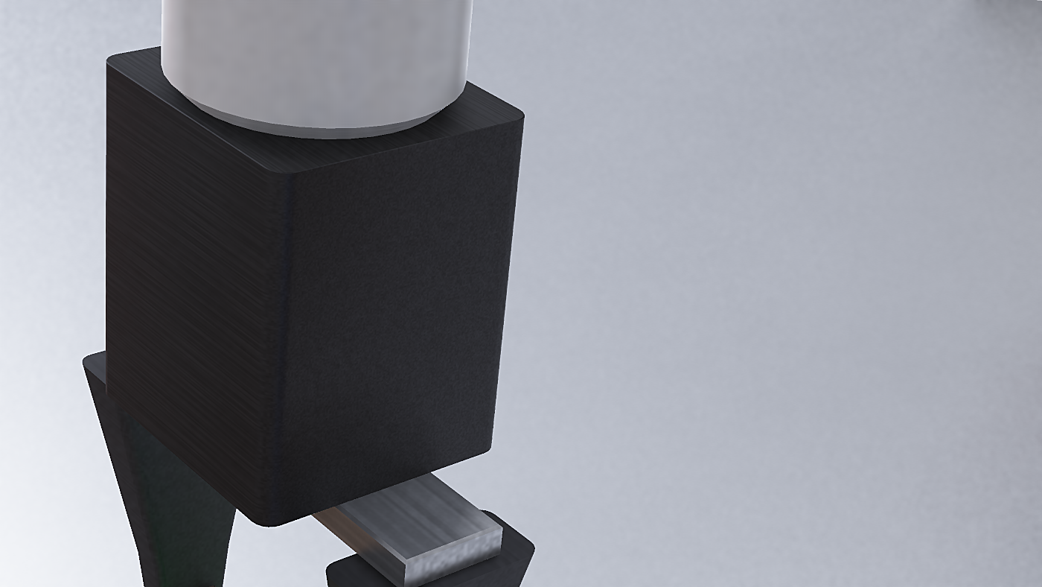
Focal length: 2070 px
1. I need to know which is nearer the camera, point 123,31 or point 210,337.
point 210,337
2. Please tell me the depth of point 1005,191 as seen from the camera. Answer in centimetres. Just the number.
85.5
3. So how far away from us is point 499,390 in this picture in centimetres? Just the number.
74.3
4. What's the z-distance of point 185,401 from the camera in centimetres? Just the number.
32.2
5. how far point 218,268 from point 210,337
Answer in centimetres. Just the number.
1.3
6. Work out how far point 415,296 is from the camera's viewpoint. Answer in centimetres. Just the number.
31.3
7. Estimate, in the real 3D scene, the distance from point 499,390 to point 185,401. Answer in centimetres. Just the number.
42.3
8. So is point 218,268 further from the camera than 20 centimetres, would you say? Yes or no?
Yes.
